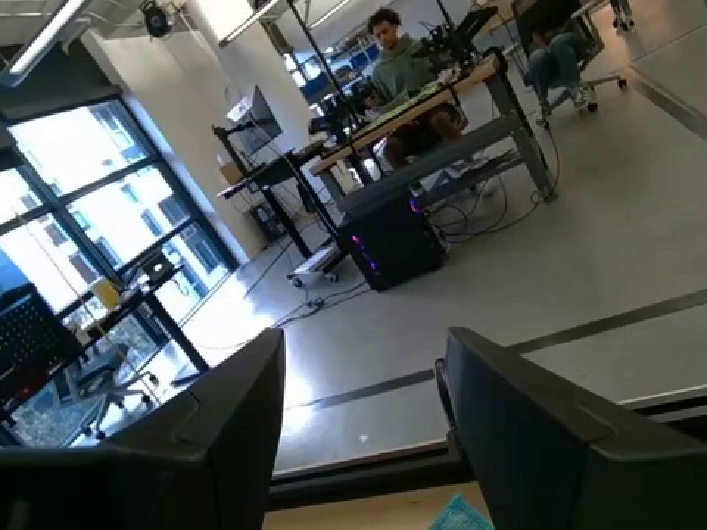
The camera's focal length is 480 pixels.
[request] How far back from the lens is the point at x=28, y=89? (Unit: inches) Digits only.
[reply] 142.5
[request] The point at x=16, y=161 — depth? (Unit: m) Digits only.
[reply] 3.441
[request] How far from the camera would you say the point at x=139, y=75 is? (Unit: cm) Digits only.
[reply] 418.6
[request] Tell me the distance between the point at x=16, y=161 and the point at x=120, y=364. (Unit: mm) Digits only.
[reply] 1743
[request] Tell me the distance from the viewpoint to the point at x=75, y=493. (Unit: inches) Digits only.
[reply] 1.4
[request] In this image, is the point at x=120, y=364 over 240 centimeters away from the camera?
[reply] Yes.
